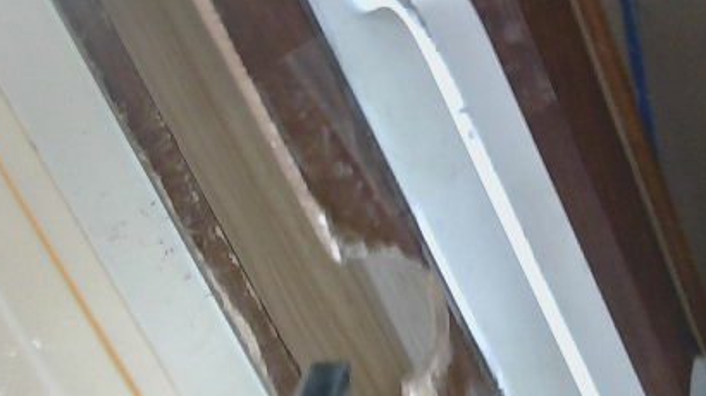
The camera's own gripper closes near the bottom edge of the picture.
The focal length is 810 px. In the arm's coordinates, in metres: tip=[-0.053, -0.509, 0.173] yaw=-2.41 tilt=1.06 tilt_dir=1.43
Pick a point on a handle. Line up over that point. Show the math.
Handle: at (505, 305)
Where the gripper would land: right of the picture
Gap right in the picture ≈ -0.036 m
Gap up in the picture ≈ -0.034 m
Picture right, in the arm's axes = (cos(yaw), sin(yaw)) = (cos(-2.41), sin(-2.41)) = (-0.744, -0.668)
Picture up, in the arm's axes = (-sin(yaw), cos(yaw)) = (0.668, -0.744)
Move = gap right × picture right + gap up × picture up = -0.036 × (-0.744, -0.668) + (-0.034) × (0.668, -0.744) = (0.004, 0.049) m
Target = tip + move = (-0.053, -0.509) + (0.004, 0.049) = (-0.049, -0.460) m
Length of the move = √(0.004² + 0.049²) = 0.049 m
Lined up before the move (within 0.02 m)? 0.049 ≥ 0.02, so no
